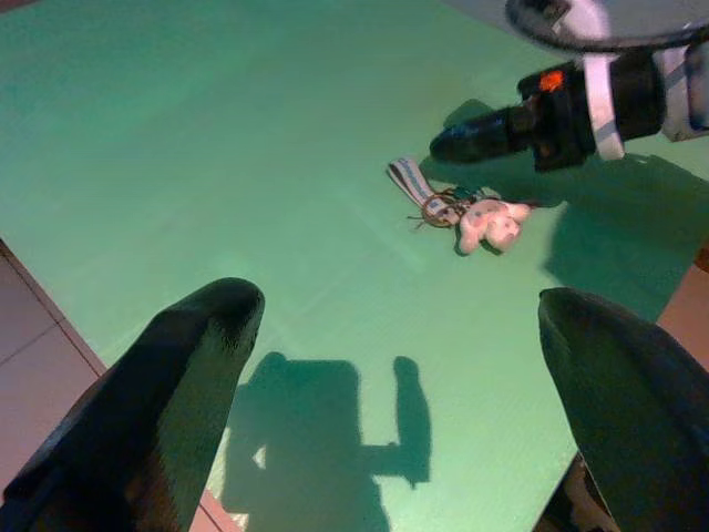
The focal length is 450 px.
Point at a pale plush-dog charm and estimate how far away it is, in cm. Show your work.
Position in the image: (493, 221)
Endpoints: (460, 225), (520, 228)
Apparent size = √((520 - 460)² + (228 - 225)²) = 60 px
True size ≈ 3.9 cm
Depth = focal length · true size / apparent size = 450 · 3.9 / 60 = 29.2 cm
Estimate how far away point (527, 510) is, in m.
0.223
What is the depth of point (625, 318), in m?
0.079
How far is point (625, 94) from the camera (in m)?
0.231
